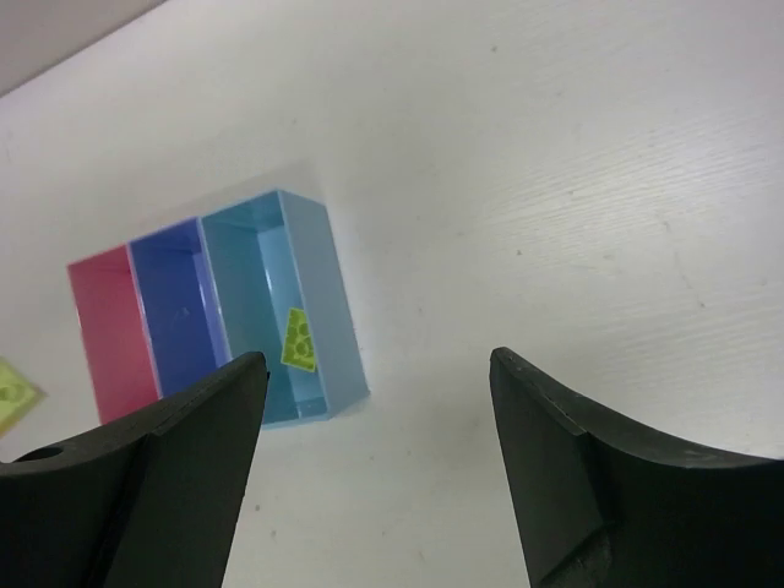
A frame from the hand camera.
> Ignoring left-right and up-down, how far ahead of the fingers along the gripper's axis is the light cyan bin at pixel x=263, y=288? Measure in inches.
approx. 7.6 inches
> The light cyan bin at pixel x=263, y=288 sideways from the fingers: how far? Measure in inches.
left by 4.2 inches
